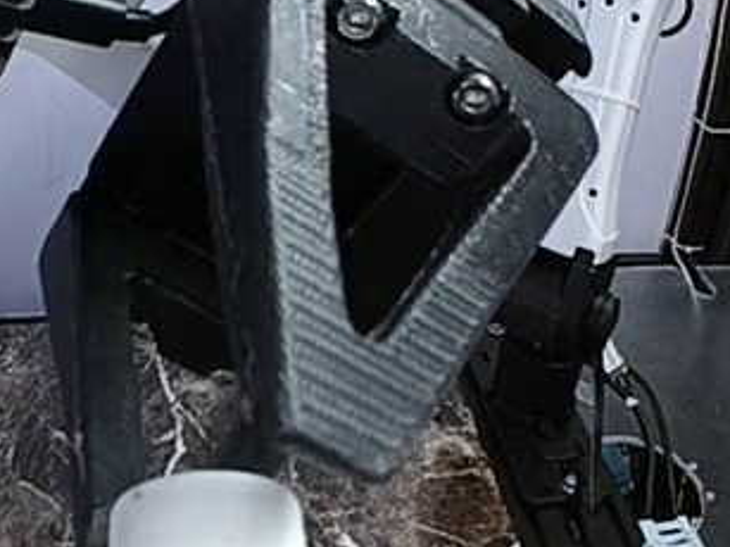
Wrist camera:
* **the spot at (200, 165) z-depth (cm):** 15.0
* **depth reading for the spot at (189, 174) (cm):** 15.1
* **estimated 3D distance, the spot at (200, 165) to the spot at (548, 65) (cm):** 6.7
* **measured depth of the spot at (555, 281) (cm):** 51.3
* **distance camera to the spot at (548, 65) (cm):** 14.3
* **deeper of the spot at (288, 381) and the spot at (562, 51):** spot at (562, 51)
